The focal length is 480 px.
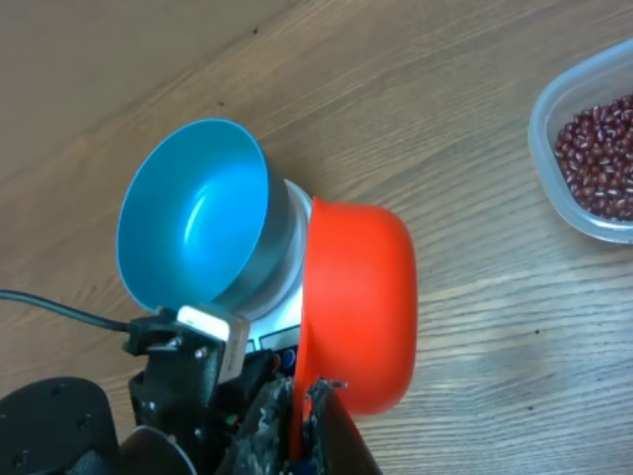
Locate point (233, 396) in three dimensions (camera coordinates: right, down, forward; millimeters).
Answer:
(-55, 105, 311)

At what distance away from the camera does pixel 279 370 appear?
1.316 ft

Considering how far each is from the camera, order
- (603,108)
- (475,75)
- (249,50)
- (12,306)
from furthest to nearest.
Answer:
(12,306) > (249,50) > (475,75) > (603,108)

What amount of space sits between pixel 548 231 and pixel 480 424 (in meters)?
0.14

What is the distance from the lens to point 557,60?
14.76 inches

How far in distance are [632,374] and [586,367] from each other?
25 millimetres

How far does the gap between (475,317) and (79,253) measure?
20.03 inches

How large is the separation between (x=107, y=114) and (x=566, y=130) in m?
0.60

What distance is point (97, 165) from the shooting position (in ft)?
2.16

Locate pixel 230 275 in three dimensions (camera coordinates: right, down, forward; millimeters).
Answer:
(-78, 34, 431)

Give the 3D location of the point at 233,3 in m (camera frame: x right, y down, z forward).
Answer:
(-0.095, -0.267, 0.537)

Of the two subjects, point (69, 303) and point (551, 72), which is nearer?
point (551, 72)

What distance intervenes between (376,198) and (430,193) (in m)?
0.05

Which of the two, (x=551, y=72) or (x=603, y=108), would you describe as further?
(x=551, y=72)

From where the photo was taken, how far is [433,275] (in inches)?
14.80

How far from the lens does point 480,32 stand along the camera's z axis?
0.42m

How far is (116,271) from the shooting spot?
0.57 m

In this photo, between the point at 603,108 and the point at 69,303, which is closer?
the point at 603,108

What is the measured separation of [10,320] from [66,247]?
0.14m

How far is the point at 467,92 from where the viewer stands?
0.41 m

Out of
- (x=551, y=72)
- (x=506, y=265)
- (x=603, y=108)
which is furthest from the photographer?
(x=551, y=72)

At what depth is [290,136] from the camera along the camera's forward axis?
49.3cm

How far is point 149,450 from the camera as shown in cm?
27.0
